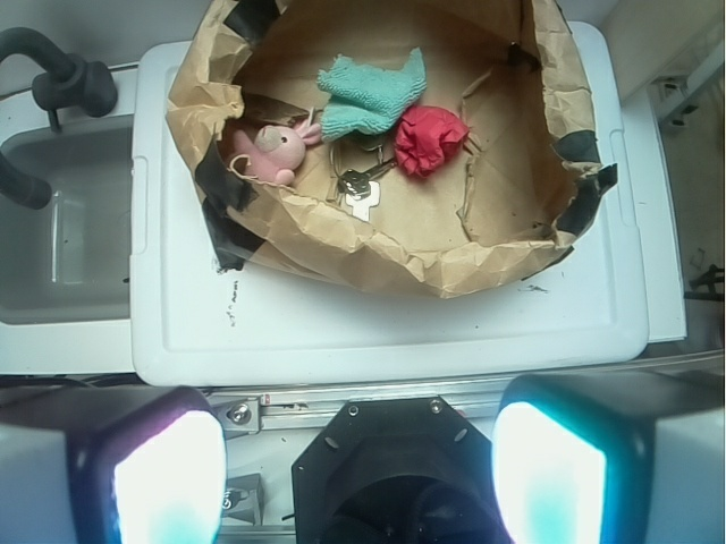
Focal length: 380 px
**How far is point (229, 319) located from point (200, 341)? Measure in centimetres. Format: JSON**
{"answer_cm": 2.9}

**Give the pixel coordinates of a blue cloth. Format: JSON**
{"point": [372, 94]}

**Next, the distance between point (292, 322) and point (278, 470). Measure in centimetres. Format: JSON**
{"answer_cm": 11.7}

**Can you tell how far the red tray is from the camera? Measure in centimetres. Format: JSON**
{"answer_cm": null}

